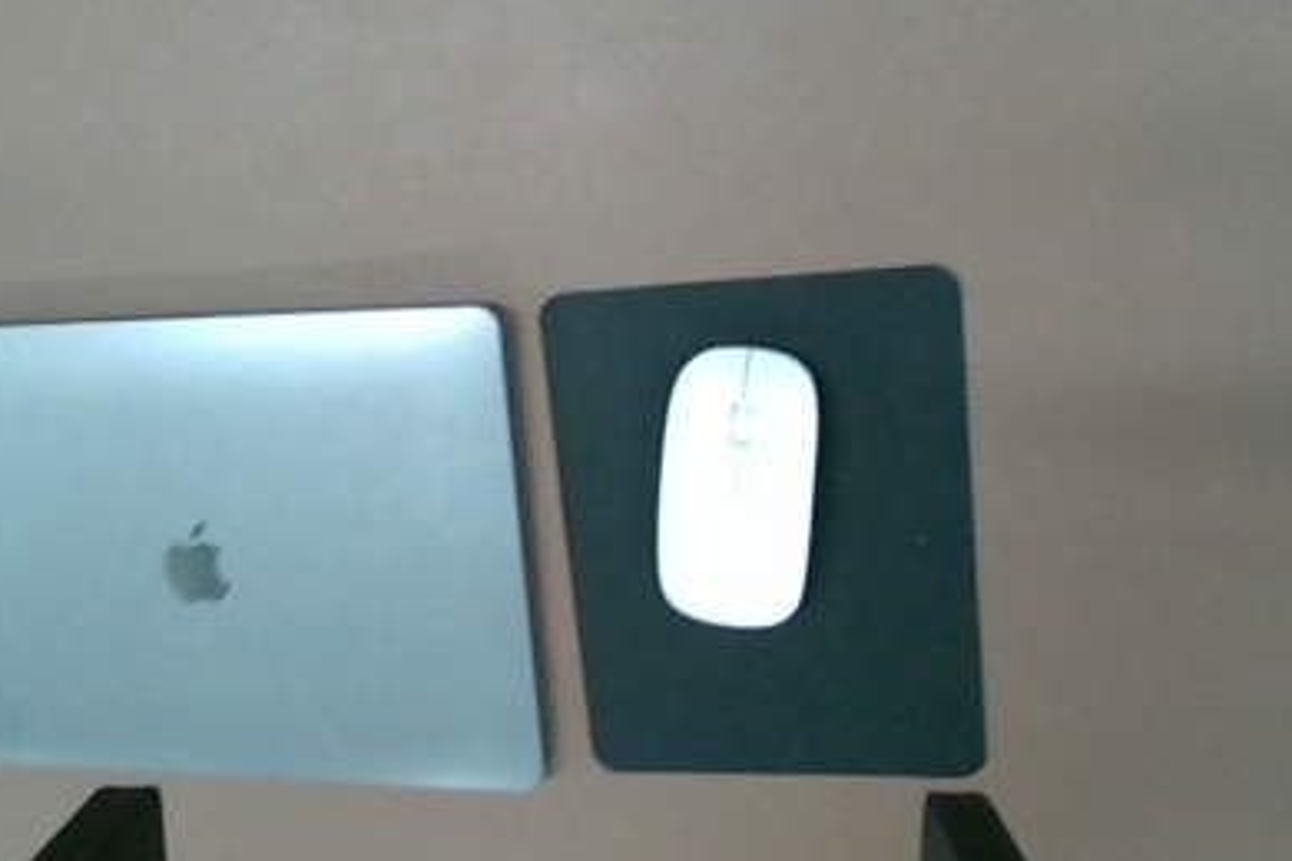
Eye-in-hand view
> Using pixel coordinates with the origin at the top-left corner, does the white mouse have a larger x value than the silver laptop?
yes
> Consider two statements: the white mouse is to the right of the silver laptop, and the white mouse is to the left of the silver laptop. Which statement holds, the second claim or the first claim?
the first claim
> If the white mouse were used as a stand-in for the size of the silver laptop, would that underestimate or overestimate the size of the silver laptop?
underestimate
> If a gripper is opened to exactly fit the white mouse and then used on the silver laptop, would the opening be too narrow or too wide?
too narrow
